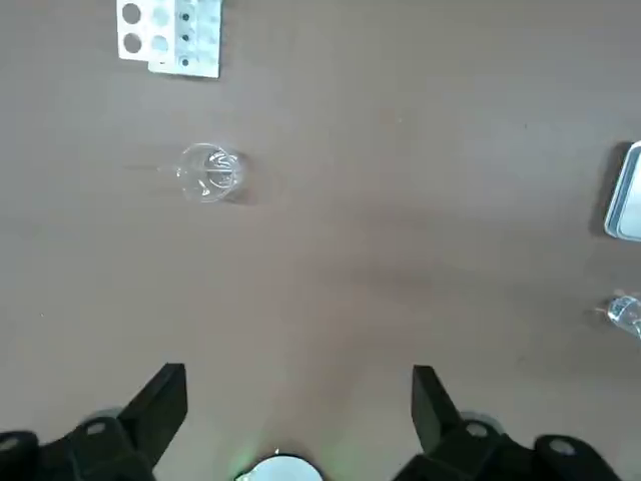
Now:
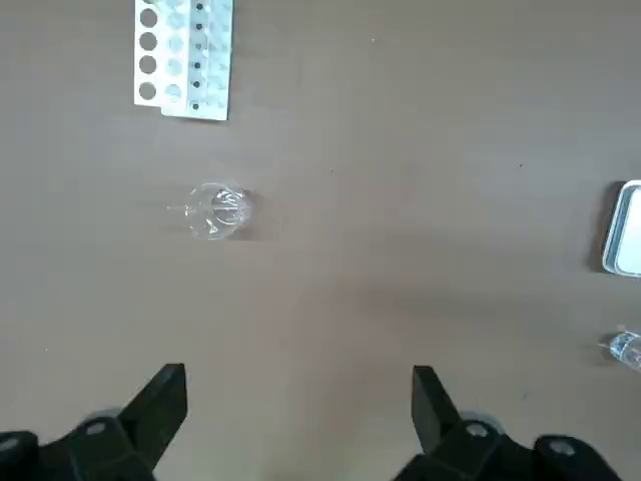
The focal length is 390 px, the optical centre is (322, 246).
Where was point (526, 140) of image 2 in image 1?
[531, 99]
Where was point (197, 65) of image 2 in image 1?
[185, 17]
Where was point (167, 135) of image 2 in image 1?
[156, 94]
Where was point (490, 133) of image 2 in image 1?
[493, 91]
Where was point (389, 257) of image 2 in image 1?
[387, 221]
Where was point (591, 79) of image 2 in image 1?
[603, 32]
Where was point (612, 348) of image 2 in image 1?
[609, 312]
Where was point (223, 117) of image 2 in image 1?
[215, 75]
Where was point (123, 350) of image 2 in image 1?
[118, 316]
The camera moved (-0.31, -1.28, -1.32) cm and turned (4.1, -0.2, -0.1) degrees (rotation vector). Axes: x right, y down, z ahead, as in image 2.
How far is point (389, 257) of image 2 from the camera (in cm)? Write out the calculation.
In image 1: (387, 221)
Lens distortion: small
Corrected for the turn = (387, 221) rotated by (-4.1, 0.2, 0.1) degrees = (388, 249)
Disparity in y = 249 - 257 = -8 px, too small to triangulate
Estimated depth: about 63.6 cm
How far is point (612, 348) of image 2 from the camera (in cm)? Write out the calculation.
In image 1: (609, 312)
Lens distortion: small
Corrected for the turn = (609, 312) rotated by (-4.1, 0.2, 0.1) degrees = (615, 342)
Disparity in y = 342 - 348 = -6 px, too small to triangulate
Estimated depth: about 65.9 cm
